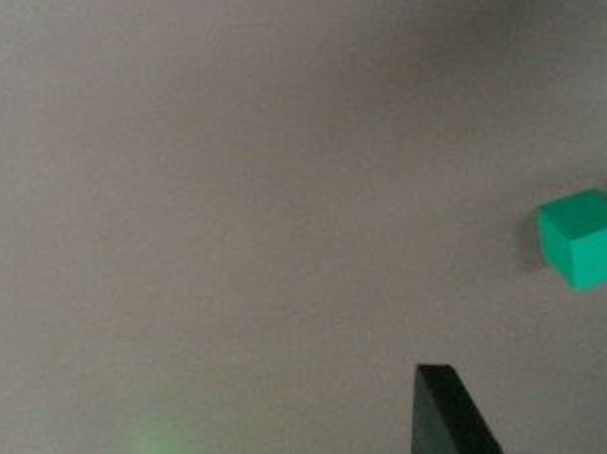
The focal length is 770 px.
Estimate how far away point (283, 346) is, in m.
0.63
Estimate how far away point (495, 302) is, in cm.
64.5
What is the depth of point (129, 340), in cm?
59.7
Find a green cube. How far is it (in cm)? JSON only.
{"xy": [584, 231], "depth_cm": 57.5}
